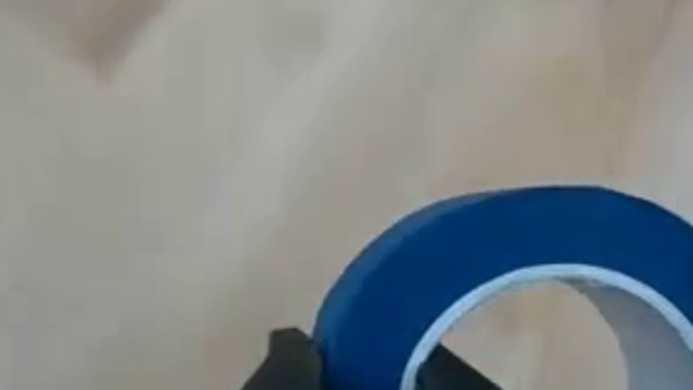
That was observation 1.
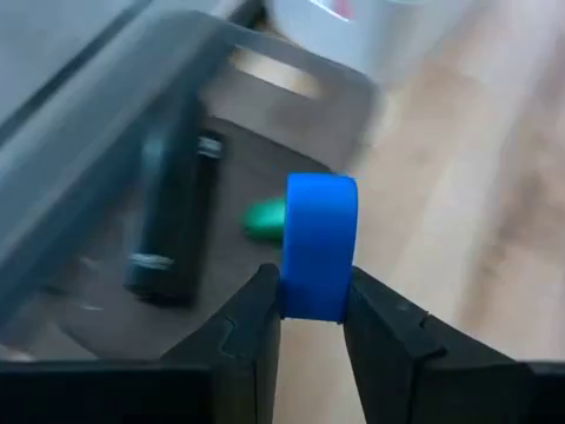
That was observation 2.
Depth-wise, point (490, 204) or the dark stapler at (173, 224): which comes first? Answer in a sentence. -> Comparing point (490, 204) with the dark stapler at (173, 224), the nearer to the camera is the dark stapler at (173, 224).
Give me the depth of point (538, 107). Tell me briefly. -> Point (538, 107) appears at a camera distance of 32.0 centimeters.
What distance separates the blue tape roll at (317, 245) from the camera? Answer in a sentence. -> Relative to the camera, the blue tape roll at (317, 245) sits at a depth of 9.2 centimeters.
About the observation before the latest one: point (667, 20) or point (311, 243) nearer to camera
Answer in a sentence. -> Comparing point (667, 20) with point (311, 243), the nearer to the camera is point (311, 243).
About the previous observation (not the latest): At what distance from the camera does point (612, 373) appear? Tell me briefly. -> The z-distance from the camera to point (612, 373) is 26.1 centimeters.
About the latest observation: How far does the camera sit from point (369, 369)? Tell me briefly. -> Point (369, 369) sits 8.1 centimeters from the camera.
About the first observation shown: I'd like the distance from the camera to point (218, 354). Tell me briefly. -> The camera sees point (218, 354) at a depth of 19.4 centimeters.
